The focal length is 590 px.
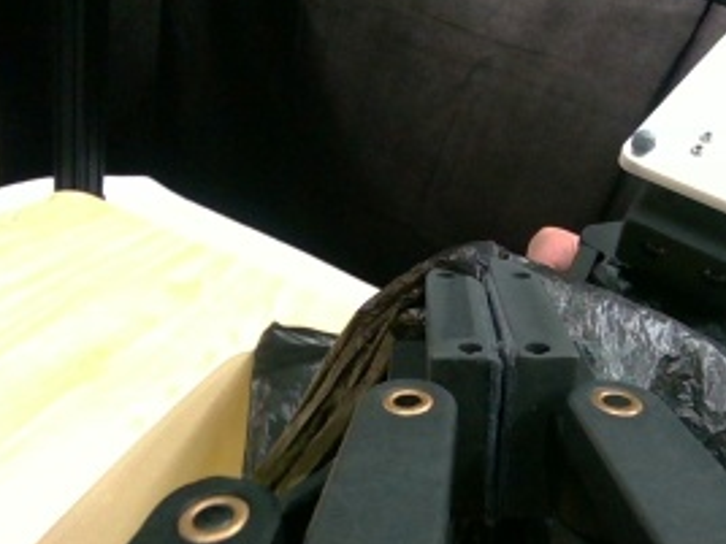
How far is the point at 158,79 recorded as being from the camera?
1.497 metres

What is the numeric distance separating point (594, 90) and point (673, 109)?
110.5 cm

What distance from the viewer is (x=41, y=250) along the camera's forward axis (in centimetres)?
52.8

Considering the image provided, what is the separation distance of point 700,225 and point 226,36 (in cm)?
139.2

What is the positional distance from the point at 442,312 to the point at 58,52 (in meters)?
1.460

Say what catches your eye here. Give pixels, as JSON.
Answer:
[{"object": "bag", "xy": [686, 372]}]

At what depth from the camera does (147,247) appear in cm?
57.3

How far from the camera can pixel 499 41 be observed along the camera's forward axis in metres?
1.190

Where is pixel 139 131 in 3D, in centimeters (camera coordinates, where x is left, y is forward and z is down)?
(54.9, 153.2, -34.9)

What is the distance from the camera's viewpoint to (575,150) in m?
1.199

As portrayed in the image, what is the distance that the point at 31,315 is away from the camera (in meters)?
0.456

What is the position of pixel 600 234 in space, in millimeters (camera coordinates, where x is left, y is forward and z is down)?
(-89, 212, -14)

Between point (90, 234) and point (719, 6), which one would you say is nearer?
point (90, 234)

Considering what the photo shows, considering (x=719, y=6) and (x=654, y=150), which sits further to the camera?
(x=719, y=6)

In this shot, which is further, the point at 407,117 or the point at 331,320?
the point at 407,117

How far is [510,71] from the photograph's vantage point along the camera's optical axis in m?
1.200

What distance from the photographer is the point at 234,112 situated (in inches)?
57.34

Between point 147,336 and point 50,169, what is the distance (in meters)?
1.166
